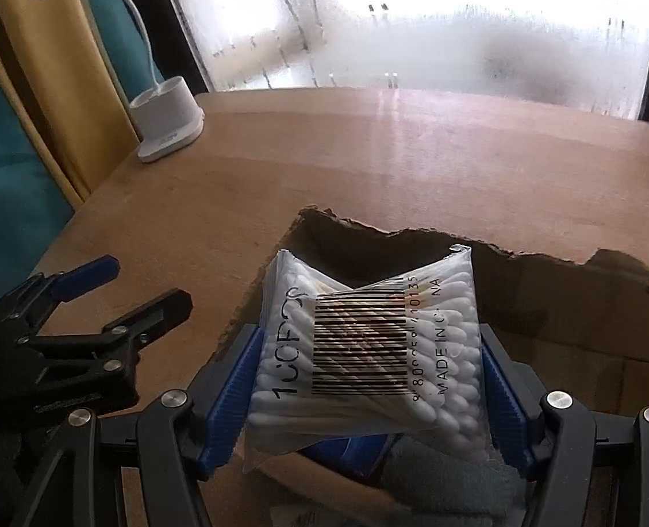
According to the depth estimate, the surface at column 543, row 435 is 6.2 centimetres from the camera.
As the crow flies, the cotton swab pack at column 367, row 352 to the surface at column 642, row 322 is 14.5 centimetres.
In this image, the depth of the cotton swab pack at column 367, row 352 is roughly 9.8 centimetres.
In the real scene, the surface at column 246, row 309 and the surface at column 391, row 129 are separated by 26.4 centimetres, point to point.
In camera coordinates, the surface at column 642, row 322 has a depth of 12.0 centimetres.
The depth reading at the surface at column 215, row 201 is 34.5 centimetres.
